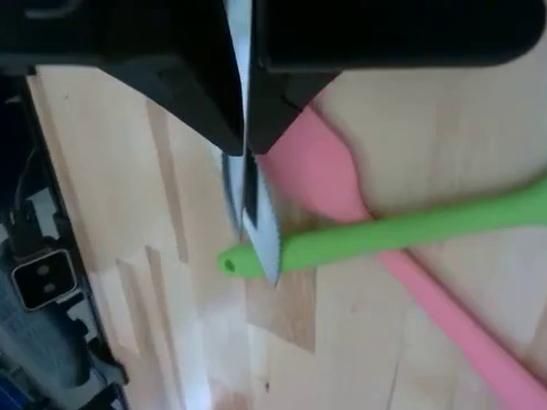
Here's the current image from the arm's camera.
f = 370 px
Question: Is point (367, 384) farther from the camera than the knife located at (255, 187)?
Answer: Yes.

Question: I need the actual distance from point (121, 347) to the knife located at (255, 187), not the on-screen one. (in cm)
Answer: Around 28.7 cm.

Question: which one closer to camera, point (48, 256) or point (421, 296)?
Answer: Point (421, 296).

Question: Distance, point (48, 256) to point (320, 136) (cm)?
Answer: Around 26.4 cm.

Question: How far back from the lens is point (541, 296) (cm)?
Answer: Around 12.2 cm.

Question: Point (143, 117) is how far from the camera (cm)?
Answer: Around 20.1 cm.

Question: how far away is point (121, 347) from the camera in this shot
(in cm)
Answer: Around 35.4 cm.

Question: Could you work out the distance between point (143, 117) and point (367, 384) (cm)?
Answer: Around 18.2 cm.

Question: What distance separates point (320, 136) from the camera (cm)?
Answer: Around 14.0 cm.

